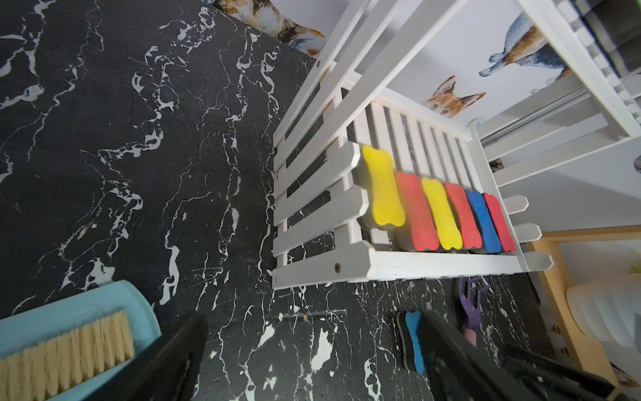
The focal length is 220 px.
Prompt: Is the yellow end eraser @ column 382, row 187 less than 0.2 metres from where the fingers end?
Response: Yes.

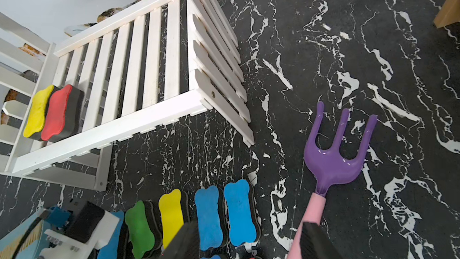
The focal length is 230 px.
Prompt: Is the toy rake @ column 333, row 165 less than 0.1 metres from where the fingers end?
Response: No.

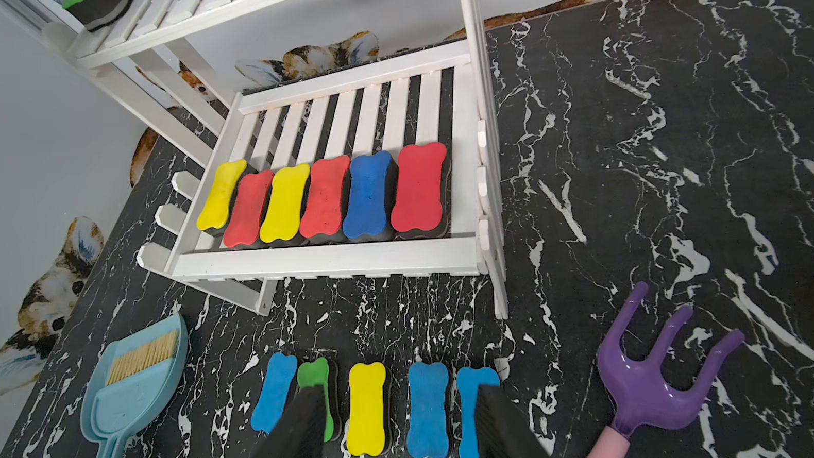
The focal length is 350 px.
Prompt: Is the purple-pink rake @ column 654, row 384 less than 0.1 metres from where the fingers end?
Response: No.

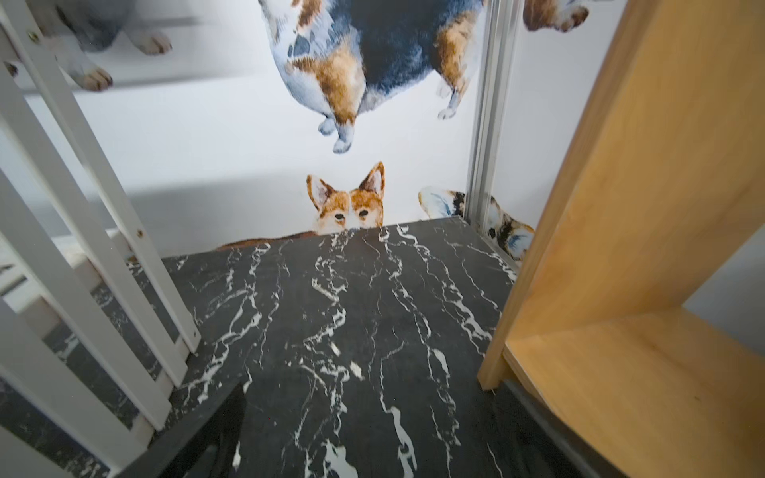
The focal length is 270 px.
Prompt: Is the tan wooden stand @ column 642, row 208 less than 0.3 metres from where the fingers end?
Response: Yes.

